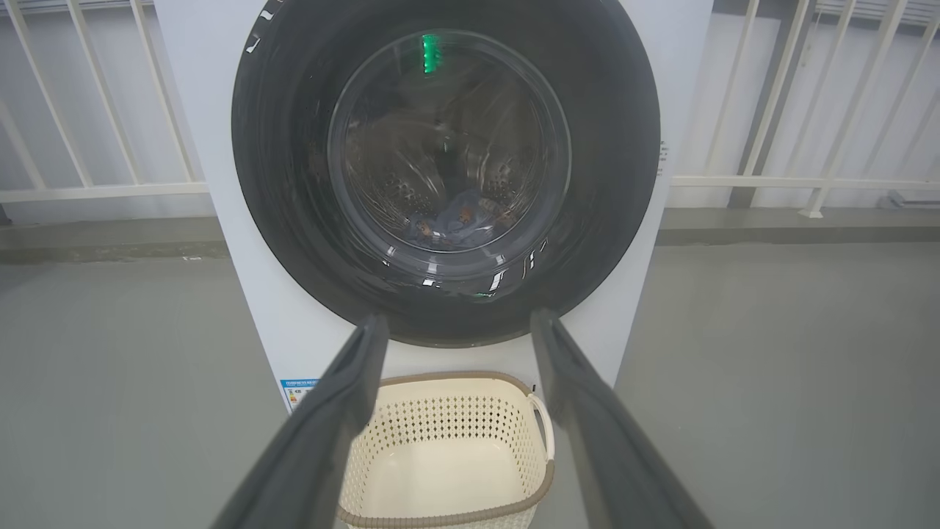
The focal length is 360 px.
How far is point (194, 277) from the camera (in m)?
1.083
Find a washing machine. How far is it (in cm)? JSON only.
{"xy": [471, 112], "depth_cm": 45.1}
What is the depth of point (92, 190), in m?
1.068
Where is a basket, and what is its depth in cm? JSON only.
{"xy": [452, 461], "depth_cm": 58.8}
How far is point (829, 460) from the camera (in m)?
0.563
